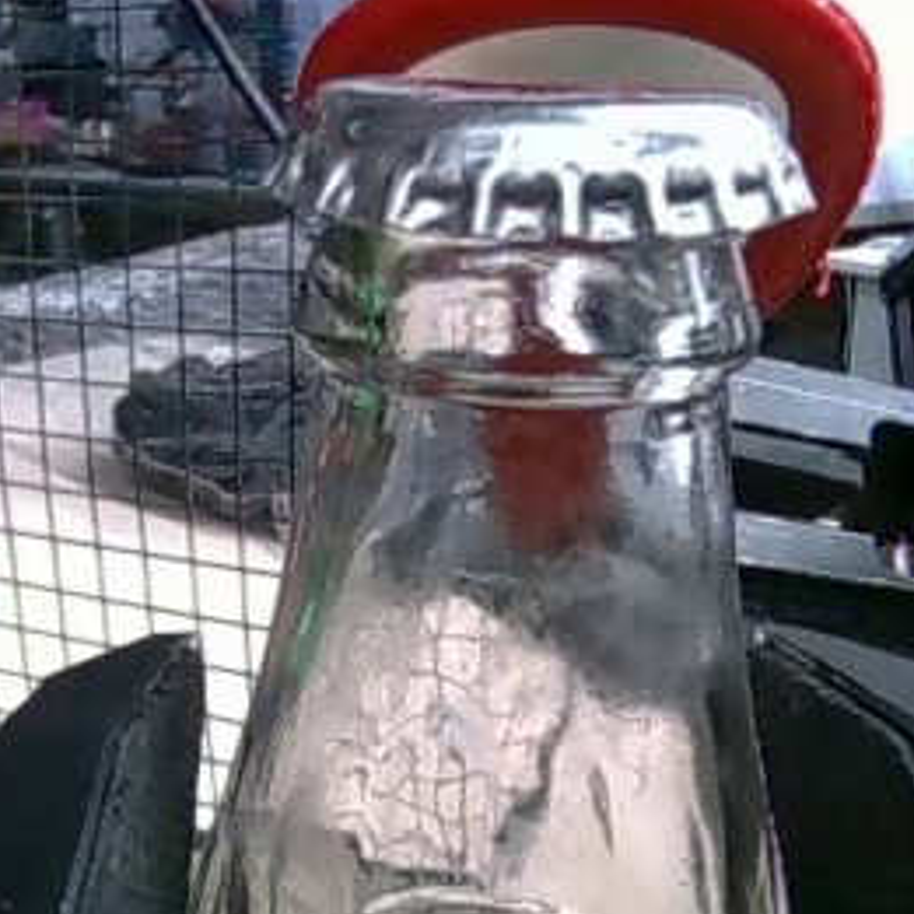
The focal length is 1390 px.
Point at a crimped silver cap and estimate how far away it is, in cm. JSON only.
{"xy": [723, 148], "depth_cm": 8.1}
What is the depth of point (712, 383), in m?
0.086
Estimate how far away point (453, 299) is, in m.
0.083
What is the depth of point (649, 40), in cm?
9.2
